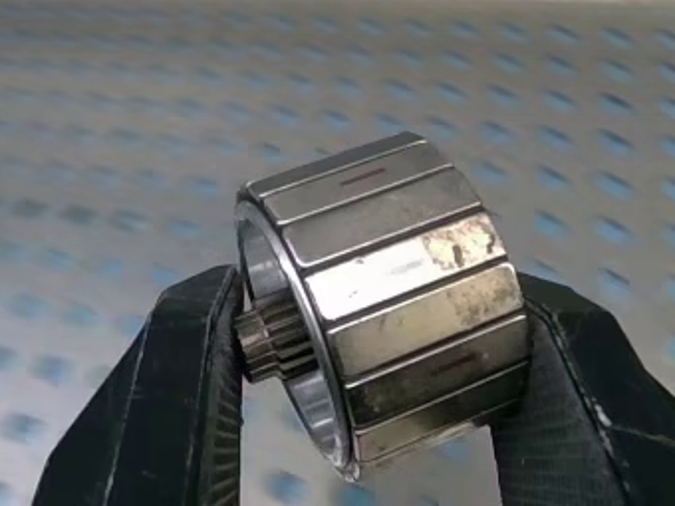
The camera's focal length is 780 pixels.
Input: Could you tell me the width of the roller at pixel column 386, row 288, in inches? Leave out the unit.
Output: 1.2
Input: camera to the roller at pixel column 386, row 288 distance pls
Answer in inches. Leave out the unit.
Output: 3.1
